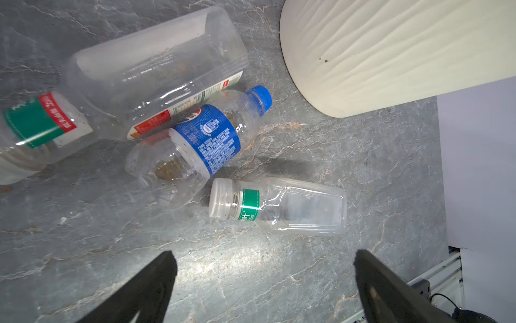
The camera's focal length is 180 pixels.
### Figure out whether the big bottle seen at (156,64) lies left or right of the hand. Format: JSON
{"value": "left"}

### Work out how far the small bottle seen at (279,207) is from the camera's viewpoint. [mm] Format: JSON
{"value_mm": 200}

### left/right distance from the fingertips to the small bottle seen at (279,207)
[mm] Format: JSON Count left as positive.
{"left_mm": -22}

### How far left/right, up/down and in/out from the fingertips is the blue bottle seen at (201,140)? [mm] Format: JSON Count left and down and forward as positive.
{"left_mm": 50, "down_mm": -31, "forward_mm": 86}

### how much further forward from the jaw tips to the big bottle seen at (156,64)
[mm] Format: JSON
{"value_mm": 99}

